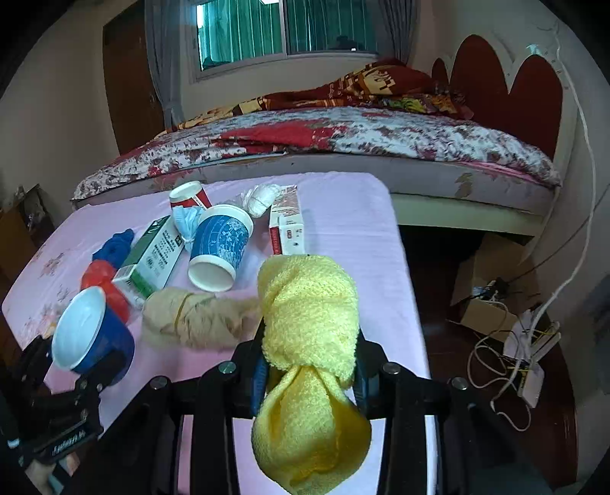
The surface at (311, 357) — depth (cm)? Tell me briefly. Roughly 8.2 centimetres.
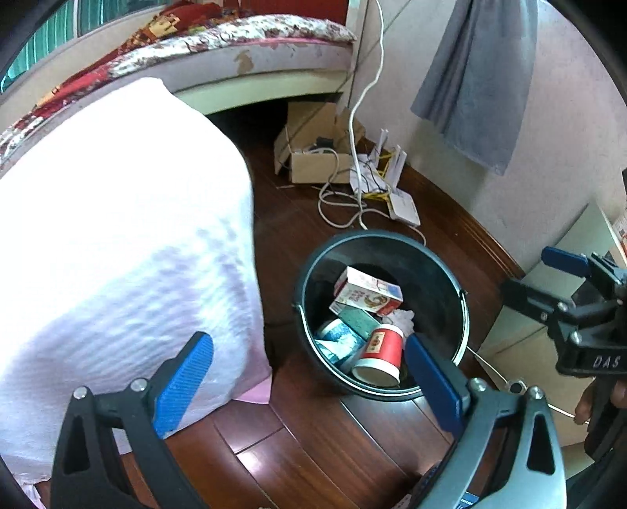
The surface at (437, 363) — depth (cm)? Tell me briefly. Roughly 8.2 centimetres.
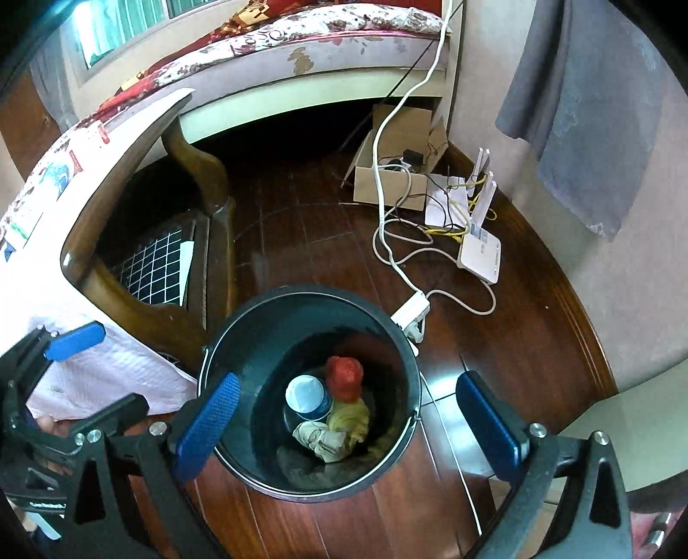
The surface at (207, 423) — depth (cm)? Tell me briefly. Roughly 7.8 centimetres.
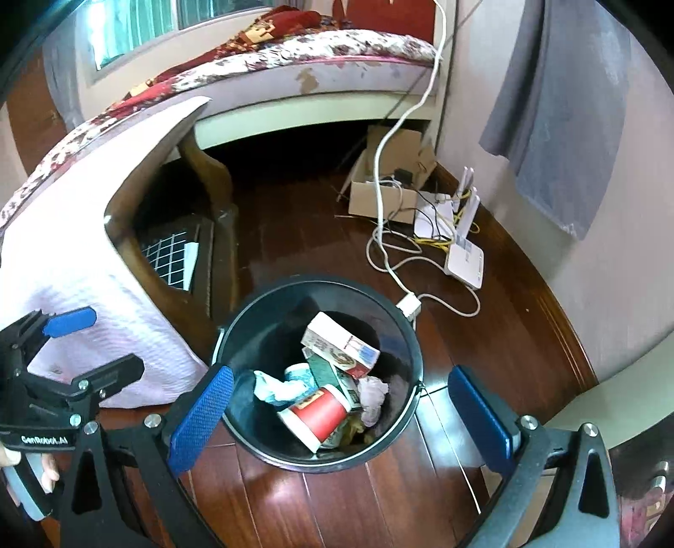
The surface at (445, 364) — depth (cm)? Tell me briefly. Roughly 50.9 centimetres.
